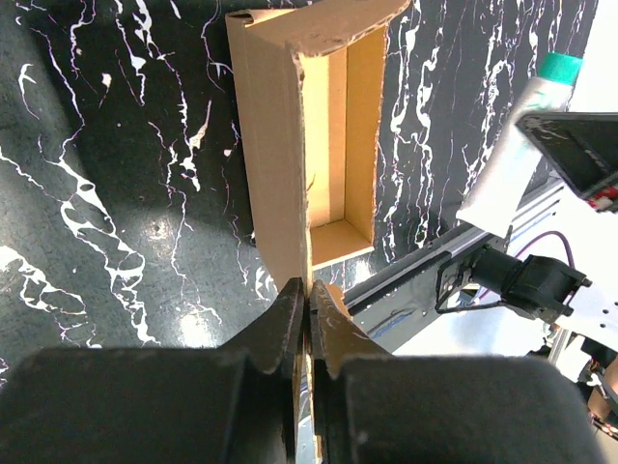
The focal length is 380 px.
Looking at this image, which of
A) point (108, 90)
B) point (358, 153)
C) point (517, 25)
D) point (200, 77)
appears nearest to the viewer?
point (108, 90)

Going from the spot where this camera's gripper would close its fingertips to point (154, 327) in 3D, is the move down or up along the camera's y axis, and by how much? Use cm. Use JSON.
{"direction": "down", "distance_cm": 5.4}

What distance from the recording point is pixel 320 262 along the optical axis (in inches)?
12.33

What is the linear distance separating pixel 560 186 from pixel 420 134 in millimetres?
509

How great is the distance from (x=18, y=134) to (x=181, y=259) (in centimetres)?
12.9

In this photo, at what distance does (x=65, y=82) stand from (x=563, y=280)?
1.898 ft

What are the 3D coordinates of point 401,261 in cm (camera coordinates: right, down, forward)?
(11.9, 3.4, 49.5)

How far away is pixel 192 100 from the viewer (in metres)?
0.252

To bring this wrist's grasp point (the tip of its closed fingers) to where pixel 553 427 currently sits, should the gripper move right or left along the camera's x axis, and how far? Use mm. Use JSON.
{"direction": "right", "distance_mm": 21}

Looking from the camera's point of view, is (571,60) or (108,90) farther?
(571,60)

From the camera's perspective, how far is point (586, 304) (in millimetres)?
481

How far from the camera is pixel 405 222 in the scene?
0.461 metres

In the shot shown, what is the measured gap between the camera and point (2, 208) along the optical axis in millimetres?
210

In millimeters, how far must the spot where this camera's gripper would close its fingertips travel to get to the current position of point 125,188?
162

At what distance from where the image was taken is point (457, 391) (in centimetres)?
3.2

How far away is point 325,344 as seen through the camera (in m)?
0.081

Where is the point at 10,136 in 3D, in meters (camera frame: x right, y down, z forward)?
(-0.161, -0.053, 0.200)

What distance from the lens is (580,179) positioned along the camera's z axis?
0.946 ft

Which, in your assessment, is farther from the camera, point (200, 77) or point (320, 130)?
point (320, 130)

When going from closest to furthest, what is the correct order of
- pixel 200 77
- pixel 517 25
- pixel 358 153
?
pixel 200 77 < pixel 358 153 < pixel 517 25

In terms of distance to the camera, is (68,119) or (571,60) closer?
(68,119)

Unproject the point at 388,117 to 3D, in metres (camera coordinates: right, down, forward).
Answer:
(0.078, -0.117, 0.374)

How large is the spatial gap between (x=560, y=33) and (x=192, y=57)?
53.5 cm

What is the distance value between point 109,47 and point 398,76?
25.2 centimetres

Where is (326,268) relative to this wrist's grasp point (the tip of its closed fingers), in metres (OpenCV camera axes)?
(0.019, 0.015, 0.253)

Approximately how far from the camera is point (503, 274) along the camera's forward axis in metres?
0.563

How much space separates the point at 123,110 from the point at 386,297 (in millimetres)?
379
